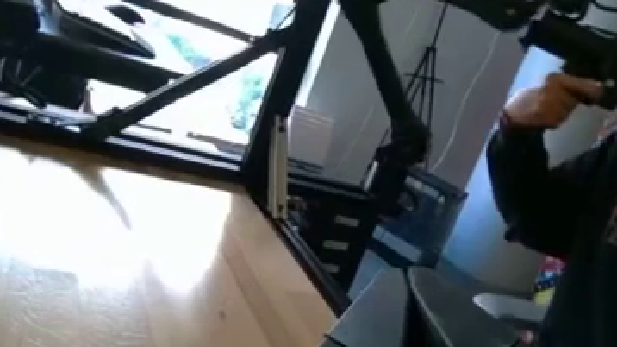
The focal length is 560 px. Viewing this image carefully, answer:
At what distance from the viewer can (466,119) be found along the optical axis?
3.719 meters

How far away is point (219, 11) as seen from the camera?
3.569 meters

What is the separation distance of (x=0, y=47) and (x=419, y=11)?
11.509 ft

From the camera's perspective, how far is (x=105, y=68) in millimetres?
1071

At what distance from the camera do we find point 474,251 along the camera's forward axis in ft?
11.059

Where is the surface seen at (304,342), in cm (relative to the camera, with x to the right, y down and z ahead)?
(-0.3, 14.7, 48.2)

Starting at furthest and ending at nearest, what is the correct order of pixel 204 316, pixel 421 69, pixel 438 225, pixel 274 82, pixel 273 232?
pixel 421 69 → pixel 438 225 → pixel 274 82 → pixel 273 232 → pixel 204 316

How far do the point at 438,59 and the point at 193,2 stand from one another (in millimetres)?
1665

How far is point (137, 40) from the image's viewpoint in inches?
46.32

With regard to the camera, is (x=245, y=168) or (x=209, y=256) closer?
(x=209, y=256)

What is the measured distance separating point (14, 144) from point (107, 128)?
0.113 metres

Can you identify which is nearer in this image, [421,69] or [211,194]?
[211,194]

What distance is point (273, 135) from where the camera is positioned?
80.9 centimetres

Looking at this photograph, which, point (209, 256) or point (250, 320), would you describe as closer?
point (250, 320)

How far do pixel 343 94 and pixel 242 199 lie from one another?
310.2cm

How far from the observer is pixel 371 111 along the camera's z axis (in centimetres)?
392.1

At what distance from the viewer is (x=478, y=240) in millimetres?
3358

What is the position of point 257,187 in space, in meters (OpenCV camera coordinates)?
(-0.072, 0.021, 0.817)

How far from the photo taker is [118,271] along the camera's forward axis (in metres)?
0.488

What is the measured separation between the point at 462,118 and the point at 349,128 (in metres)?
0.780

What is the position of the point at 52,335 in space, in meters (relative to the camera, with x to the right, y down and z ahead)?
(-0.171, 0.109, 0.383)

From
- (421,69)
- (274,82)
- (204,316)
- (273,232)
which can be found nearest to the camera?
(204,316)

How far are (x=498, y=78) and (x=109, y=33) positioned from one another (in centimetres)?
300.2
